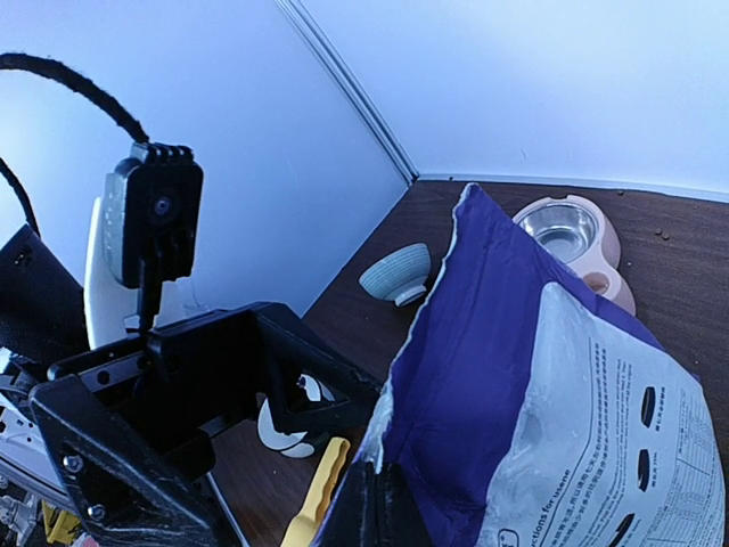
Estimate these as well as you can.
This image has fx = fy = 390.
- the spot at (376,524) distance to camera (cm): 6.4
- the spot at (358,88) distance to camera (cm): 74.1
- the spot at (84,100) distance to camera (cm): 45.9
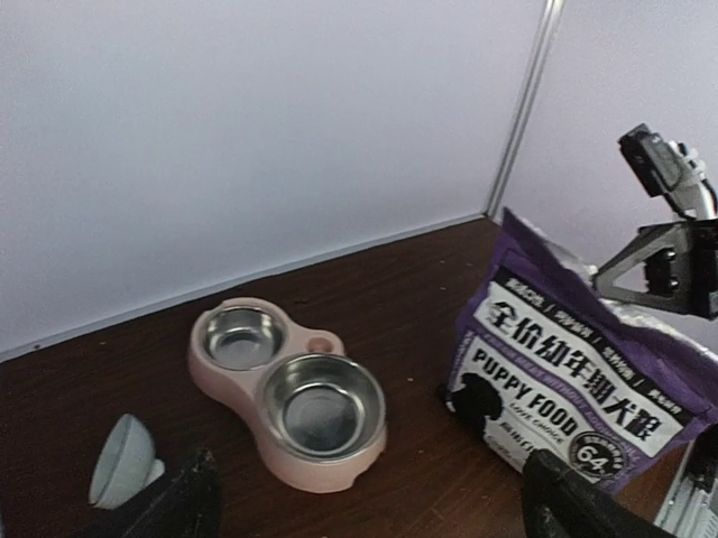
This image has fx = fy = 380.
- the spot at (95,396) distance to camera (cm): 40.0
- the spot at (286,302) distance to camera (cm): 60.4
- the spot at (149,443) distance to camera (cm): 32.1
